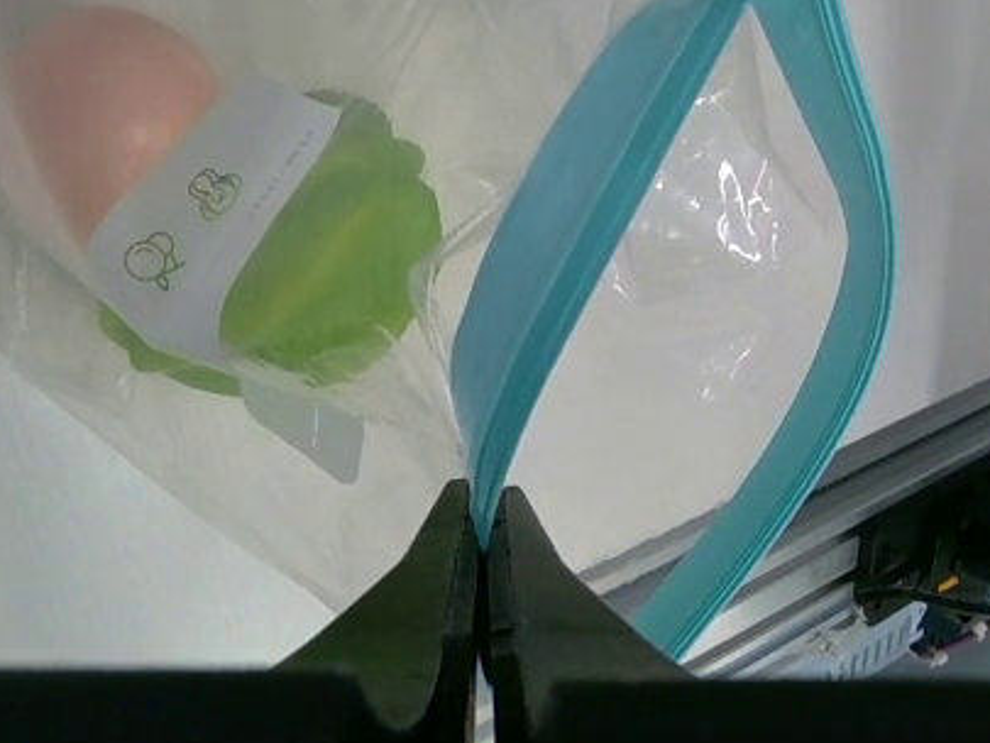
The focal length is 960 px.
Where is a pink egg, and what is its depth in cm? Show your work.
Location: (111, 86)
Opposite edges: (37, 162), (166, 26)
Size in pixels = √((166 − 37)² + (162 − 26)²) = 187 px
True size ≈ 4.9 cm
Distance from the camera = focal length × true size ÷ size in pixels = 960 × 4.9 ÷ 187 = 25.2 cm
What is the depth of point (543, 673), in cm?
7.6
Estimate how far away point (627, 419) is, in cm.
39.1
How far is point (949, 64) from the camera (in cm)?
43.3
